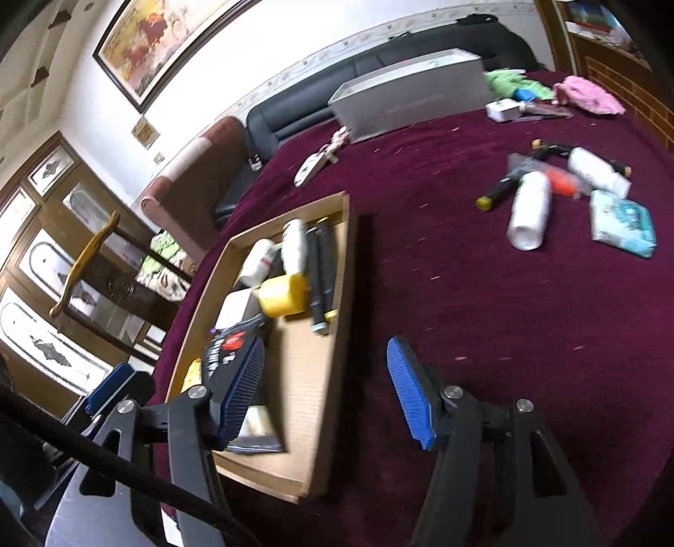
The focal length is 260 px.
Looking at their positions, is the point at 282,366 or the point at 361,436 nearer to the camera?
the point at 361,436

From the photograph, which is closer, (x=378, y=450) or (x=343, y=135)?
(x=378, y=450)

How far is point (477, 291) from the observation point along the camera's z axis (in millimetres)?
186

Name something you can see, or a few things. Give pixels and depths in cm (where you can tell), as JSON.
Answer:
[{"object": "teal tissue pack", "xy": [623, 222]}, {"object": "white bottle", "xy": [529, 210], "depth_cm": 16.7}]

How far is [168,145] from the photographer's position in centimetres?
188.5

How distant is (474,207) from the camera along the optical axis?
0.23 metres

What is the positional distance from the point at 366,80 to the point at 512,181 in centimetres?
45.8

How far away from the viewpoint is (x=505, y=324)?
15.8 cm

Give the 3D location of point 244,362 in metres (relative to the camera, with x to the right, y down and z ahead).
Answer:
(-0.031, 0.033, 0.094)

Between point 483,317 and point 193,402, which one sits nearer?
point 193,402

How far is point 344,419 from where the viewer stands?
18.0 centimetres

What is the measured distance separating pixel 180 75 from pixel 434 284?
2250 mm

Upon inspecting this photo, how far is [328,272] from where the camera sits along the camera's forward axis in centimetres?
26.4

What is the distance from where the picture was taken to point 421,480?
0.408ft

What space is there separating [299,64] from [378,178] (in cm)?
154.7

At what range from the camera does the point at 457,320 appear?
183mm

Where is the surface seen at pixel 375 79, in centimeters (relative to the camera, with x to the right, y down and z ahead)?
(11.9, -45.8, 46.6)

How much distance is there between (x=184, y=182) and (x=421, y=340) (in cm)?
146.5
